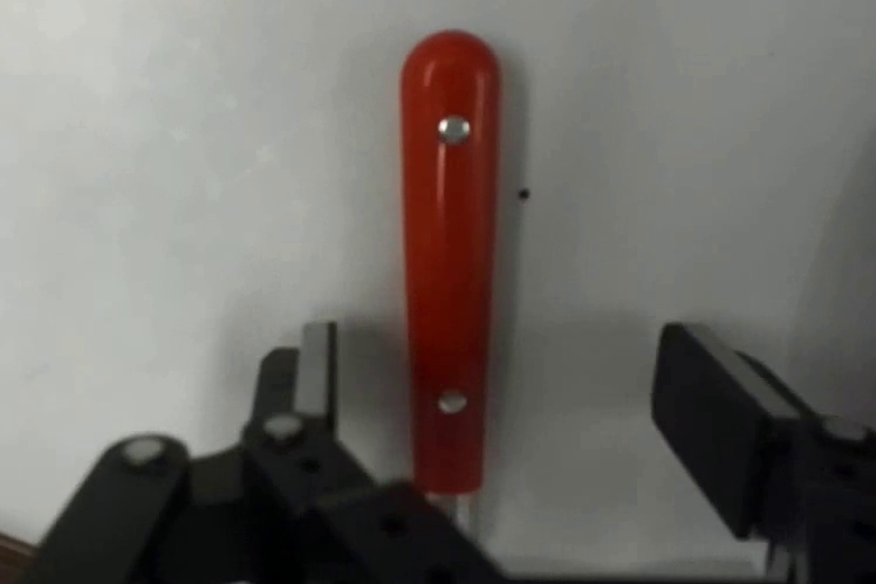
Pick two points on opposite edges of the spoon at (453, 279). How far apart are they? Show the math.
Actual size ≈ 1.6 cm
Edges: (404, 279), (493, 279)
Size in the image = 493 − 404 = 89 px
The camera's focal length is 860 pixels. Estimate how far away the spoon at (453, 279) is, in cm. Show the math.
Distance from the camera = focal length × actual size / size in the image = 860 × 1.6 / 89 = 15.5 cm
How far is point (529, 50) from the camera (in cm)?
15.5
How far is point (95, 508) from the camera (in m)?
0.104
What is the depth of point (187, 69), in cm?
15.9
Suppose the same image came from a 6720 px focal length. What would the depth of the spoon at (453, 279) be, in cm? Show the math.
Distance from the camera = focal length × actual size / size in the image = 6720 × 1.6 / 89 = 120.8 cm
